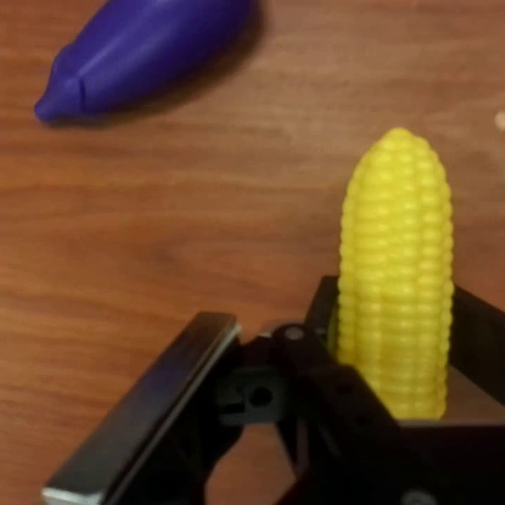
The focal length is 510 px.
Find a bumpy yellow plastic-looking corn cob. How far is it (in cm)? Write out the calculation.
Position in the image: (396, 286)
Edge pixels: (340, 271), (450, 275)
Size in pixels = sqrt((450 - 340)^2 + (275 - 271)^2) = 110 px
Actual size: about 3.2 cm
Distance from the camera = focal length * actual size / size in pixels = 510 * 3.2 / 110 = 14.8 cm
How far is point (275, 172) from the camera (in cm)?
19.1
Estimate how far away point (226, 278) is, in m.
0.194
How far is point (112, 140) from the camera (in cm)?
19.9
